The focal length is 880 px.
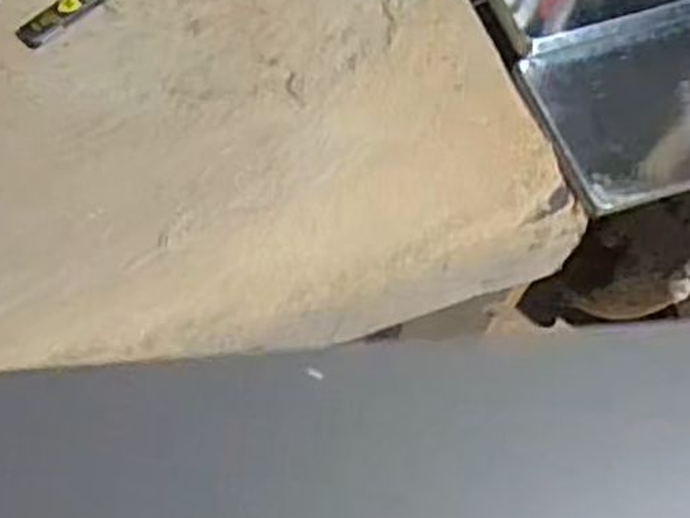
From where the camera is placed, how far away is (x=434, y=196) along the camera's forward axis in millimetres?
632

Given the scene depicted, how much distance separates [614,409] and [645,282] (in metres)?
0.373

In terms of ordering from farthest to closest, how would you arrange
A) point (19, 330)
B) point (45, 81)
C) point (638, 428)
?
point (638, 428), point (45, 81), point (19, 330)

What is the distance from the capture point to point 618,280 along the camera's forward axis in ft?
4.606

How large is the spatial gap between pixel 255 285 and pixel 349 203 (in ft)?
0.296

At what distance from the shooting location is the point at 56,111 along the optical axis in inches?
25.02

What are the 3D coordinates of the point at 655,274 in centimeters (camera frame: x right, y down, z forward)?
(45.1, 2.2, 134.9)

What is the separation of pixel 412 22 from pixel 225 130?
17.6cm

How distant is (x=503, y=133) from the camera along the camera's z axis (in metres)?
0.659

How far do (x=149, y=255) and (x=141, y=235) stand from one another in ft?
0.055

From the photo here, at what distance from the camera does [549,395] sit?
3.485ft

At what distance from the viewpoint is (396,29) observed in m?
0.689

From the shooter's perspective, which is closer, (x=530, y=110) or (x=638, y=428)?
(x=530, y=110)

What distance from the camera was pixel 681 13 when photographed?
28.54 inches

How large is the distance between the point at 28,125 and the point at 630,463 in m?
0.797

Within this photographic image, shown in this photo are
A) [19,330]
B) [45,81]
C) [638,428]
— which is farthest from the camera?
[638,428]

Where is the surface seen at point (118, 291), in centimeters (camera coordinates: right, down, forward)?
(-15.3, 2.2, 58.3)

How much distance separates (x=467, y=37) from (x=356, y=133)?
4.92 inches

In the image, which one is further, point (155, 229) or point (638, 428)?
point (638, 428)

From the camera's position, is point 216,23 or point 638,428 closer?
point 216,23

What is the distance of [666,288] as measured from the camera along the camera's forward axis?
1.349 meters

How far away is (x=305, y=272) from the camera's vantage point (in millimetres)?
605

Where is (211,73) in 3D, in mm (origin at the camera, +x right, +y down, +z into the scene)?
(-101, -140, 656)
